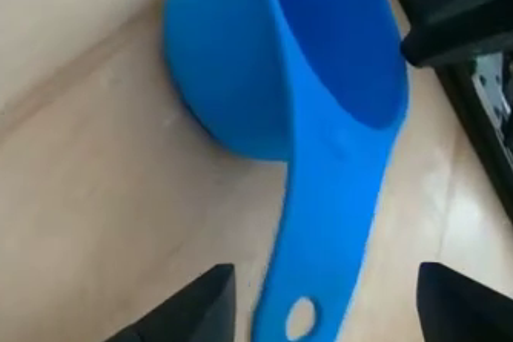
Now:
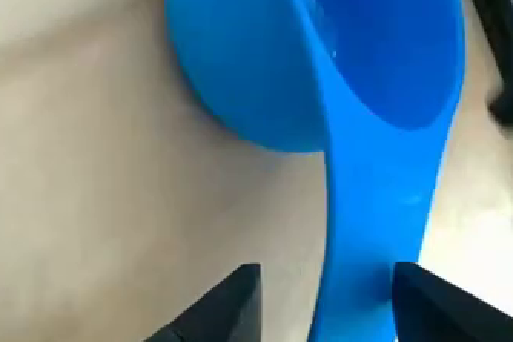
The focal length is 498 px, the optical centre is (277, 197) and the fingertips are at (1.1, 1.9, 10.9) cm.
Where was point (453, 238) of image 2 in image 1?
[402, 203]
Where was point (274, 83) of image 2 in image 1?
[256, 88]
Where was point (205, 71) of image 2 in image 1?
[197, 84]
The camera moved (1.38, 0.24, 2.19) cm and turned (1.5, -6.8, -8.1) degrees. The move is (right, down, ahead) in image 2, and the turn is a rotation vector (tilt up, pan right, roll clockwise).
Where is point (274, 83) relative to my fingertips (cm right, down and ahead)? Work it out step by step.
In image 1: (256, 88)
Lens distortion: small
Without the rotation = (256, 88) rotated by (-1.5, 6.8, 8.1) degrees = (330, 103)
Shift in x = 330 − 274 = 56 px
Pixels from centre = 330 − 277 = 53 px
Depth = (focal length × move right − pixels from centre × move ahead) / shift = (498 × 1.38 − 53 × 2.19) / 56 = (687.24 − 116.07) / 56 = 571.17 / 56 = 10.2 cm
Right of the camera = (x − centre x) × depth / focal length = (274 − 277) × 10.2 / 498 = -0.1 cm
Down from the camera = (y − centre y) × depth / focal length = (83 − 197) × 10.2 / 498 = -2.3 cm
Offset = (right, down, depth) − fingertips = (-0.1, -2.3, 10.2) − (1.1, 1.9, 10.9) = (-1.2, -4.2, -0.7) cm
Between the fingers? no
